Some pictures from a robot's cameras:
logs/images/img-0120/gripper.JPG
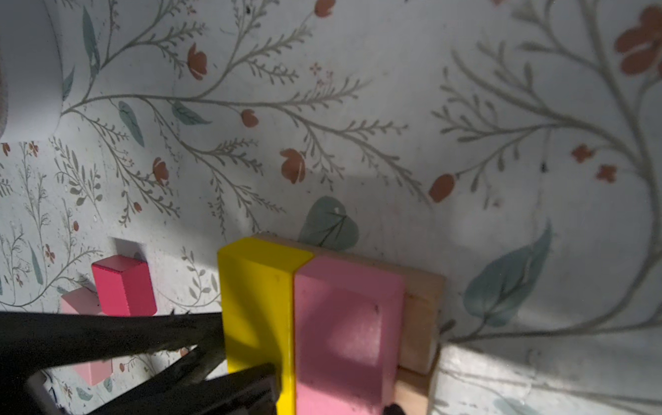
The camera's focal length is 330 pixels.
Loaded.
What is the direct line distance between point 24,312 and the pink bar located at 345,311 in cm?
9.3 cm
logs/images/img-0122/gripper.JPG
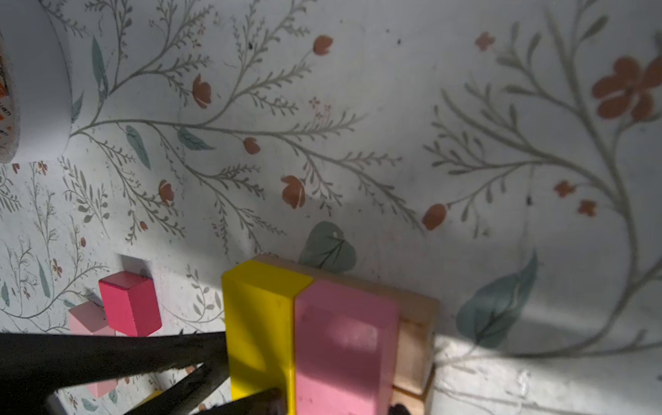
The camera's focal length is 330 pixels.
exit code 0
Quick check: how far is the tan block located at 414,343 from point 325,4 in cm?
10.0 cm
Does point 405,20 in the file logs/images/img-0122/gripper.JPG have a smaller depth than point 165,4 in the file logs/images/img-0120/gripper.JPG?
yes
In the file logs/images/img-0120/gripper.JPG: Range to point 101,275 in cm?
18.2 cm
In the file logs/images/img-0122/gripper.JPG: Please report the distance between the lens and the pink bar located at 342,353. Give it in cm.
9.3 cm
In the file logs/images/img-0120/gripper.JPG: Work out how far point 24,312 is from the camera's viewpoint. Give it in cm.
9.5 cm
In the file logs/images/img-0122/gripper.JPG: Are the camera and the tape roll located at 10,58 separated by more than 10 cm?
yes
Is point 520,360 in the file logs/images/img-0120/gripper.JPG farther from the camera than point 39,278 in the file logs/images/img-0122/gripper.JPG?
no
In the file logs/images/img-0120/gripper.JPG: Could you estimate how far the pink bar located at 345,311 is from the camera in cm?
8.7 cm
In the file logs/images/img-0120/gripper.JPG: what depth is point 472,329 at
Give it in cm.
10.1 cm
